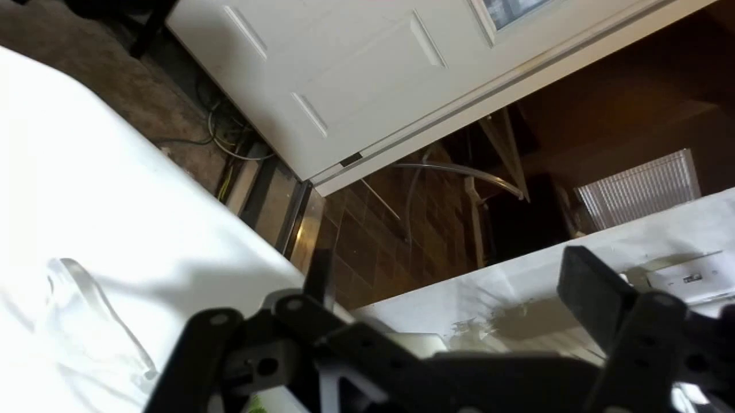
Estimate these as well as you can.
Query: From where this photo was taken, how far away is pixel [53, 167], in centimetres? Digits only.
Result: 31.0
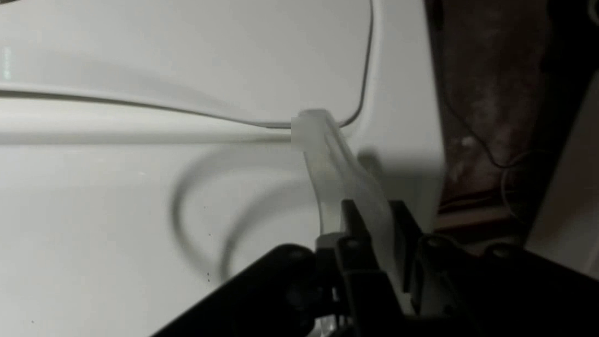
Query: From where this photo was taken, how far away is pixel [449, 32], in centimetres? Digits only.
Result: 131.7
